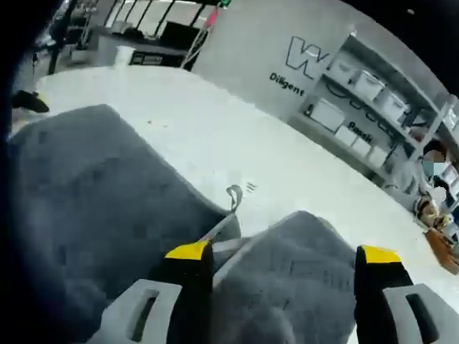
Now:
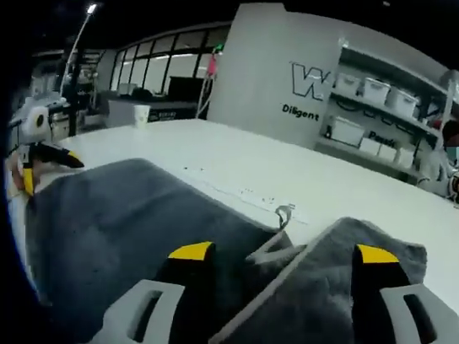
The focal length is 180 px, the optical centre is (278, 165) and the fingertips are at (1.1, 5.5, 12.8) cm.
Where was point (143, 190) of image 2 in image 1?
[100, 146]
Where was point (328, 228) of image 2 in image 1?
[281, 220]
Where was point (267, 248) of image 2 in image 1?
[216, 233]
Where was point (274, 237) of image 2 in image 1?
[224, 220]
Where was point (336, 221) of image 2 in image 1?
[291, 213]
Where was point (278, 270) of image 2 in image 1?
[222, 262]
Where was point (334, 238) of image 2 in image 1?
[287, 235]
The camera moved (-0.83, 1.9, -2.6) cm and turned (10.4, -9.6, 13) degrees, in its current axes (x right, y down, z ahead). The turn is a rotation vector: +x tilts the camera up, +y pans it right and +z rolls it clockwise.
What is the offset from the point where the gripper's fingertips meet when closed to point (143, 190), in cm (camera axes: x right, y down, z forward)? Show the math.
Match in image 1: (100, 146)
Lens distortion: large, but it has little effect on this depth
With the camera's turn undone = (100, 146) rotated by (-10.4, 9.6, -13) degrees = (153, 212)
Parallax in y = 212 - 190 = 22 px
Pixels from centre = 212 - 165 = 47 px
Depth = (focal length × move down - pixels from centre × move ahead) / parallax = (180 × 1.9 - 47 × (-2.6)) / 22 = (342 - (-122.2)) / 22 = 464.2 / 22 = 21.1 cm
Right of the camera ≈ -20.5 cm
Down from the camera ≈ 3.7 cm
Offset = (right, down, depth) - fingertips = (-20.5, 3.7, 21.1) - (1.1, 5.5, 12.8) = (-21.6, -1.8, 8.3) cm
Between the fingers? no
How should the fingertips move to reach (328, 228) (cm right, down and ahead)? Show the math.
Match in image 1: (281, 220)
Lens distortion: too large to triangulate
Depth by eye ≈ 25.1 cm
Right of the camera ≈ 7.5 cm
Down from the camera ≈ 9.4 cm
Offset = (right, down, depth) - fingertips = (7.5, 9.4, 25.1) - (1.1, 5.5, 12.8) = (6.4, 3.9, 12.3) cm
Between the fingers? no
